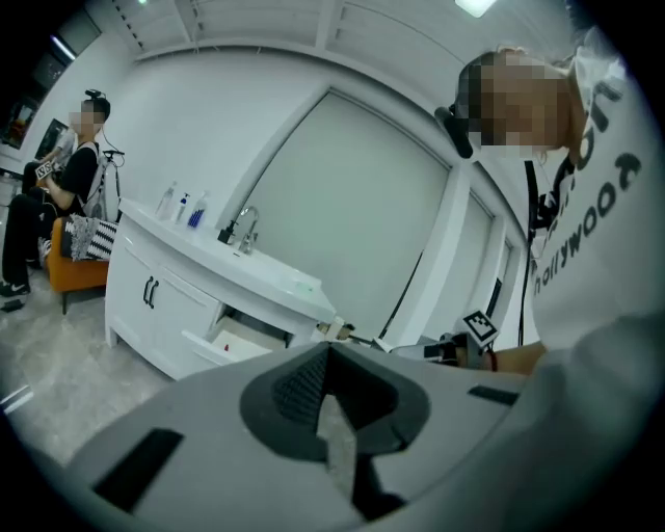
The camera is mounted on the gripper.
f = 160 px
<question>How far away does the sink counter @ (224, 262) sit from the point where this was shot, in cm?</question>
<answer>42 centimeters.</answer>
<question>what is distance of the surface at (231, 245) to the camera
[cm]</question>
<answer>79 centimeters.</answer>
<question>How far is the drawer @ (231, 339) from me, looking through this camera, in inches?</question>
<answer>19 inches.</answer>
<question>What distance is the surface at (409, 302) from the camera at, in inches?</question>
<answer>49 inches.</answer>
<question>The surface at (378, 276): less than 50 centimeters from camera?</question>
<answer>No.</answer>
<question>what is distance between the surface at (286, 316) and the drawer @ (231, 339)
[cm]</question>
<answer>23 centimeters.</answer>
